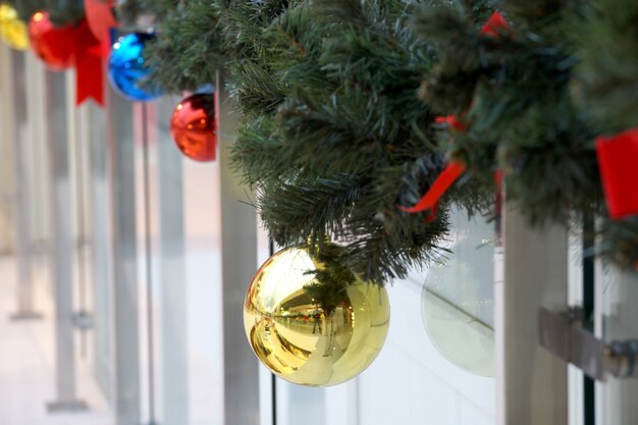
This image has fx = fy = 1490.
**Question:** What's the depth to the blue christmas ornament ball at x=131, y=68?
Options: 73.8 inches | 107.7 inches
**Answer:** 107.7 inches

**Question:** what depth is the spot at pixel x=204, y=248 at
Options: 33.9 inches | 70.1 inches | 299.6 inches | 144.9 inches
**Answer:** 144.9 inches

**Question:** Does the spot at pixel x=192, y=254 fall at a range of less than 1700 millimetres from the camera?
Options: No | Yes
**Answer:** No

